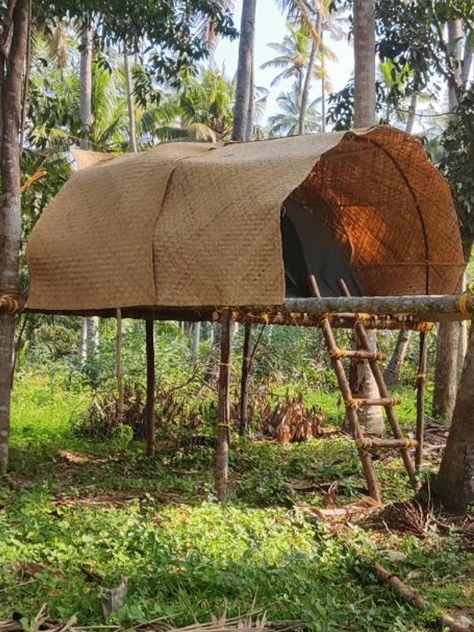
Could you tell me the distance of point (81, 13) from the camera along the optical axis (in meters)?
9.40

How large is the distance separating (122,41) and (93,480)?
17.0 feet

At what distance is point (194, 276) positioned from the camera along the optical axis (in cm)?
733

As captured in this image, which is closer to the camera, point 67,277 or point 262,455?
point 67,277

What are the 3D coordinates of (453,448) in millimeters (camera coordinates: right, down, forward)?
(1846, 1126, 7126)

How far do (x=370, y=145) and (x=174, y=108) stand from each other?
2056cm

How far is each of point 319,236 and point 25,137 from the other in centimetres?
402

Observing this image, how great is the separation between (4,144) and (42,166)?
0.90m

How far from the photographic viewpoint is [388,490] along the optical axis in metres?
7.92

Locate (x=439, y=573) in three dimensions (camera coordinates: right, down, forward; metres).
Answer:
(1.32, 1.68, 5.36)

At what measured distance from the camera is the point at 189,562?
514 cm

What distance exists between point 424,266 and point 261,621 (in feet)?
20.6

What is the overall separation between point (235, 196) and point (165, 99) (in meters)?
23.7

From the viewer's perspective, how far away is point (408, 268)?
957cm

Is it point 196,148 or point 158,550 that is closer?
point 158,550

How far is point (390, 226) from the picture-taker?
376 inches

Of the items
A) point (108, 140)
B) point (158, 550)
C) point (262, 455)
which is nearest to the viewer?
point (158, 550)

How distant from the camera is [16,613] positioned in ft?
13.0

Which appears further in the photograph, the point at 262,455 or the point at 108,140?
the point at 108,140

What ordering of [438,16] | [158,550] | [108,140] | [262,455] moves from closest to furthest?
[158,550] < [438,16] < [262,455] < [108,140]

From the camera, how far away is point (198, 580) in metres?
4.82

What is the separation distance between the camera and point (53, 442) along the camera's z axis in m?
10.3

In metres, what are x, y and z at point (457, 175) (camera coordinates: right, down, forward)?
(2.99, -1.87, 11.71)
